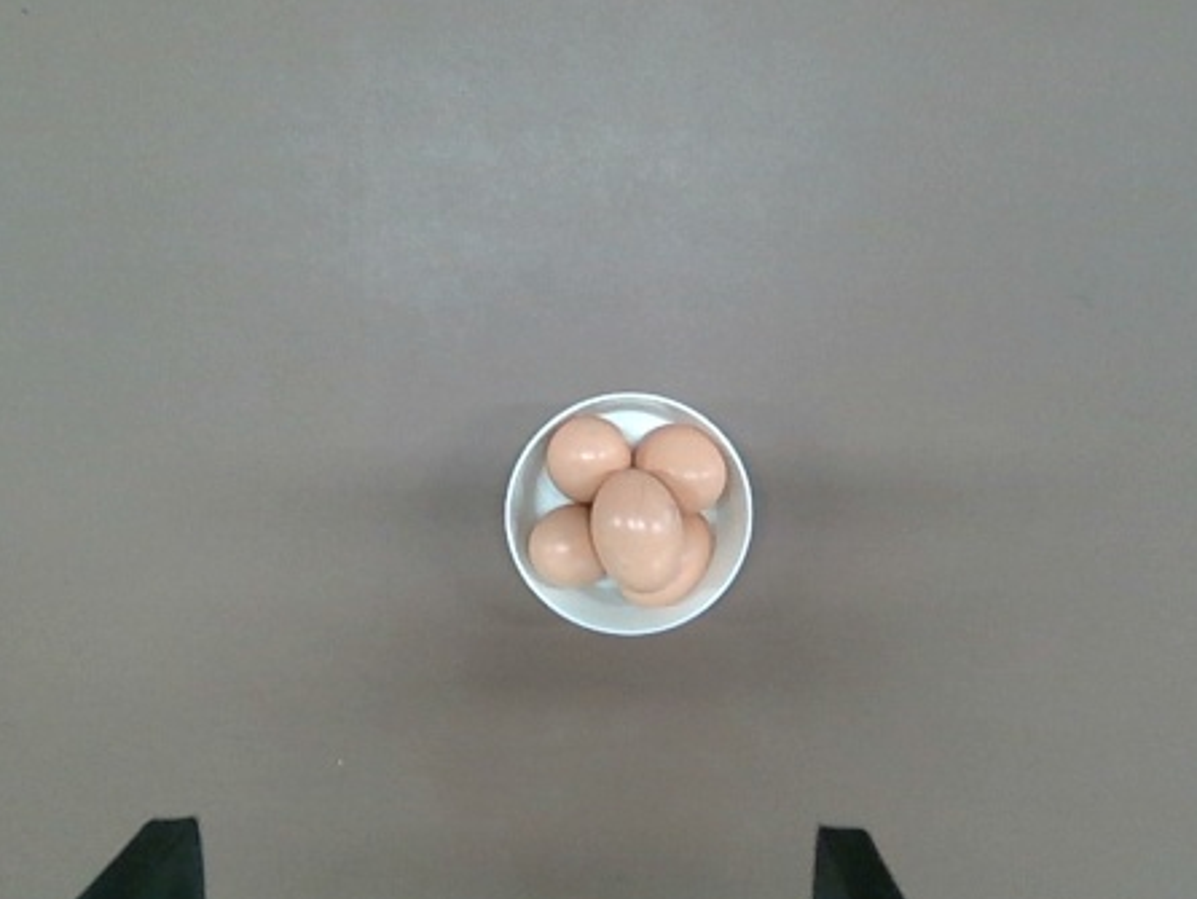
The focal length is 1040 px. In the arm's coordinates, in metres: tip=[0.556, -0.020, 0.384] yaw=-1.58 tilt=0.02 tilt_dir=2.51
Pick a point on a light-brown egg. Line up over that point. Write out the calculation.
Light-brown egg: pixel (677, 454)
Where the gripper would land: (565, 500)
Offset right in the image ~ 0.055 m
Offset up in the image ~ 0.023 m
Image right, in the arm's axes = (cos(yaw), sin(yaw)) = (cos(-1.58), sin(-1.58)) = (-0.009, -1.000)
Image up, in the arm's axes = (-sin(yaw), cos(yaw)) = (1.000, -0.009)
Move = offset right * image right + offset up * image up = 0.055 * (-0.009, -1.000) + 0.023 * (1.000, -0.009) = (0.023, -0.055) m
Goal = tip + move = (0.556, -0.020) + (0.023, -0.055) = (0.579, -0.075) m
Length of the move = sqrt(0.023**2 + (-0.055)**2) = 0.060 m
Already lined up (within 0.02 m)? 0.060 >= 0.02, so no
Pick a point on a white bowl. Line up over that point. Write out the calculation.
White bowl: pixel (594, 607)
Where the gripper would land: (565, 500)
Offset right in the image ~ 0.015 m
Offset up in the image ~ -0.055 m
Image right, in the arm's axes = (cos(yaw), sin(yaw)) = (cos(-1.58), sin(-1.58)) = (-0.009, -1.000)
Image up, in the arm's axes = (-sin(yaw), cos(yaw)) = (1.000, -0.009)
Move = offset right * image right + offset up * image up = 0.015 * (-0.009, -1.000) + (-0.055) * (1.000, -0.009) = (-0.055, -0.015) m
Goal = tip + move = (0.556, -0.020) + (-0.055, -0.015) = (0.501, -0.035) m
Length of the move = sqrt((-0.055)**2 + (-0.015)**2) = 0.057 m
Already lined up (within 0.02 m)? 0.057 >= 0.02, so no
